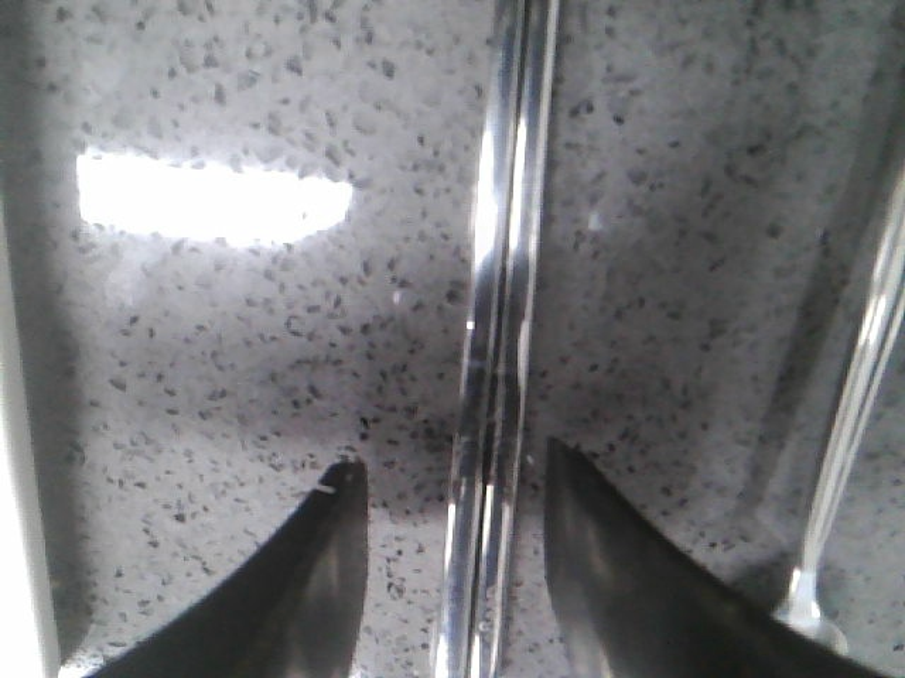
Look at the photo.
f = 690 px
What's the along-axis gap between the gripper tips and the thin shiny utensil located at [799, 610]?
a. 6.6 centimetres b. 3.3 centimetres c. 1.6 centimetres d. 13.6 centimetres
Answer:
c.
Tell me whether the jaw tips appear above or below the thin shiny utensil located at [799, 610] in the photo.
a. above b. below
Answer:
a.
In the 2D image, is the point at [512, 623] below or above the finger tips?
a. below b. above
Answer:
a.
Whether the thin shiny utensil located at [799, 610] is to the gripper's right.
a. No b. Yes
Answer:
b.
